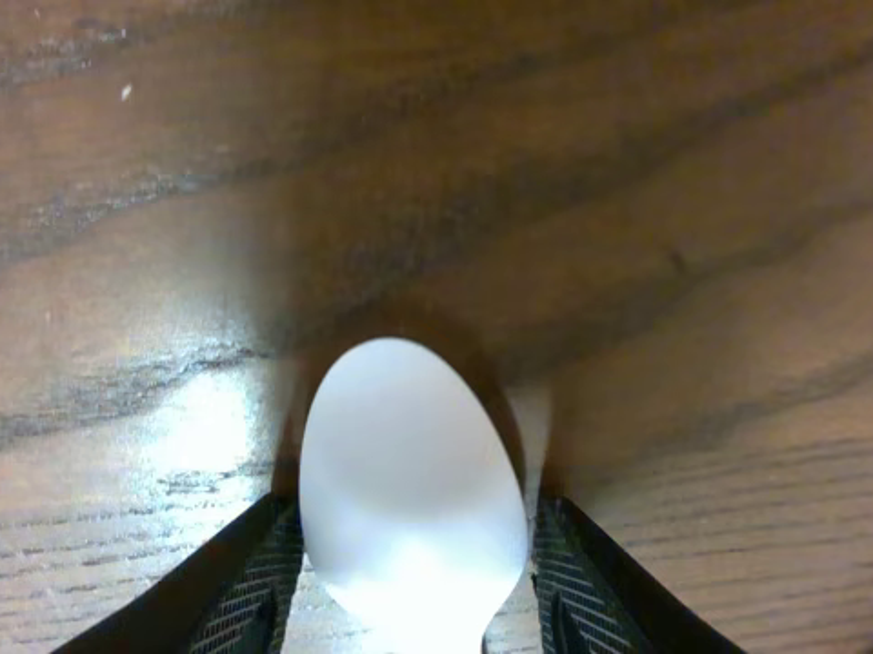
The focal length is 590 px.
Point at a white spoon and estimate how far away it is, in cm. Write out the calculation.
Location: (410, 496)
Edge pixels: (301, 495), (519, 495)
Apparent span = 519 - 301 = 218 px
Actual span ≈ 3.3 cm
Distance = focal length * actual span / apparent span = 590 * 3.3 / 218 = 8.9 cm
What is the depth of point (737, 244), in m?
0.080
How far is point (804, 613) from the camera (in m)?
0.103
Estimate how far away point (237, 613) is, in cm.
7.5
